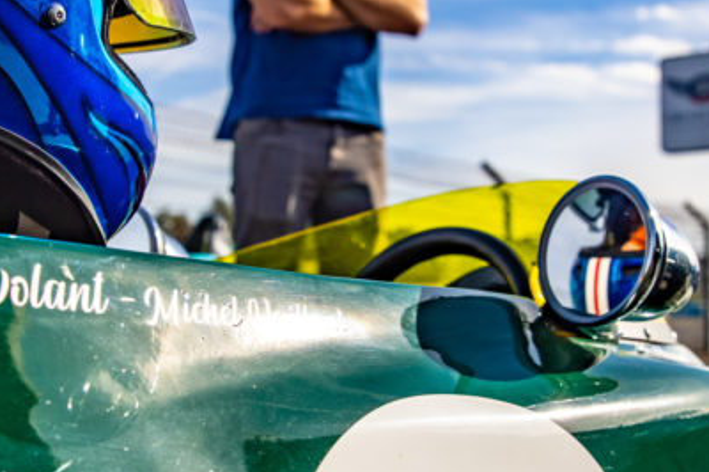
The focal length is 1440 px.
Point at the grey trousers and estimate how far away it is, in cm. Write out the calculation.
Pixel: (302, 176)
Endpoints: (233, 194), (381, 155)
Span in pixels = √((381 − 233)² + (194 − 155)²) = 153 px
Physical span ≈ 34.6 cm
Depth = focal length × physical span ÷ span in pixels = 1440 × 34.6 ÷ 153 = 325.6 cm
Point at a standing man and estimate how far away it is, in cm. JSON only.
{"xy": [312, 22], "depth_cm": 314.3}
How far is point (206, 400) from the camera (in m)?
1.570
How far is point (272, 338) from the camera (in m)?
1.668
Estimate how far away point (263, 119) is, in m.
3.242
